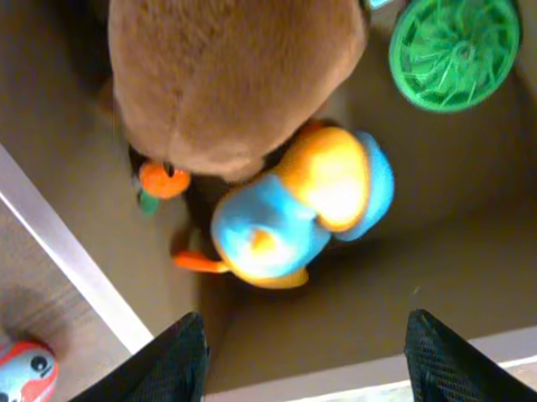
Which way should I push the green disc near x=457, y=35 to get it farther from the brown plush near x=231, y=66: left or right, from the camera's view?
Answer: Right.
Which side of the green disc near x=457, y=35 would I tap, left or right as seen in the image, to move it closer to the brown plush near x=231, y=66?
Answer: Right.
